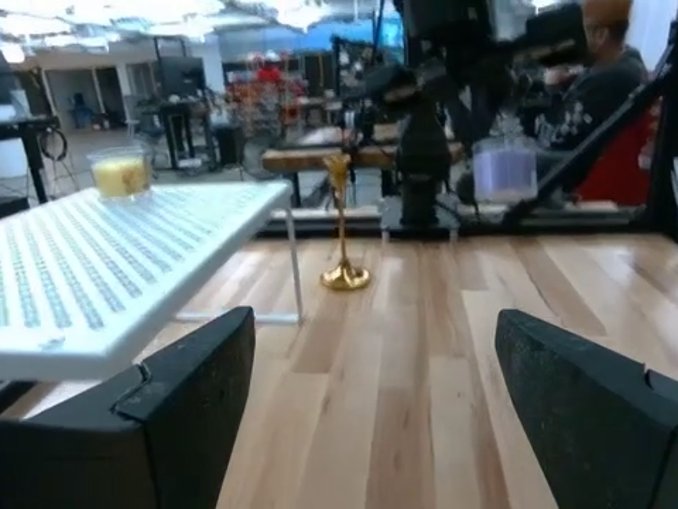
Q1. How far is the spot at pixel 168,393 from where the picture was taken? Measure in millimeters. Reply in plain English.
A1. Estimated at 65mm.

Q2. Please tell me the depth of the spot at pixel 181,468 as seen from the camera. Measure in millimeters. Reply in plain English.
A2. 67mm or so.

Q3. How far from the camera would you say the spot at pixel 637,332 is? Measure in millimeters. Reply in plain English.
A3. Close to 470mm.

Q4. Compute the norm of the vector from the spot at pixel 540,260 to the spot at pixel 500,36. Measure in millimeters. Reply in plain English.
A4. Somewhere around 400mm.

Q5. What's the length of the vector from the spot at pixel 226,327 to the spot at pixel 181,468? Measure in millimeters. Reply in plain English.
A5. 30mm

